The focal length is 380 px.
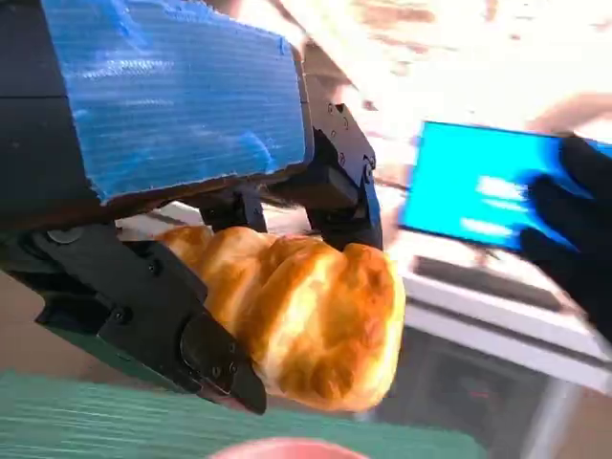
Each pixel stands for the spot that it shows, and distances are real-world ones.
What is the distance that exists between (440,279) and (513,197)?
1.126 ft

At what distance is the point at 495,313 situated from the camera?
1009mm

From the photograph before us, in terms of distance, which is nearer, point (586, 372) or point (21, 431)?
point (21, 431)

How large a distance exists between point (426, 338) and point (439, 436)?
72.9 cm

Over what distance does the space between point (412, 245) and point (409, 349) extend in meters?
0.350

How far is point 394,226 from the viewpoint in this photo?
52.29 inches

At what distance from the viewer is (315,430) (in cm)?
43.5

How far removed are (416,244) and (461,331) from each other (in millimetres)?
359

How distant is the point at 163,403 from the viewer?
1.378ft

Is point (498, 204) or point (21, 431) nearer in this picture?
point (21, 431)

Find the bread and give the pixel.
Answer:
[296, 320]

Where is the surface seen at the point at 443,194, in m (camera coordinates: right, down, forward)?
(0.446, -0.121, 1.206)

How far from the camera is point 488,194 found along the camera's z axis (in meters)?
1.157

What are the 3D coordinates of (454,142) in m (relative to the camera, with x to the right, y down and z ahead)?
(0.477, -0.283, 1.189)

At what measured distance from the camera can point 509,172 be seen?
44.62 inches

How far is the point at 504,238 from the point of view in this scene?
1.147 metres

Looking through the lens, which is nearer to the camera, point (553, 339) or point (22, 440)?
point (22, 440)

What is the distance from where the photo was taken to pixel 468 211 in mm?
1182
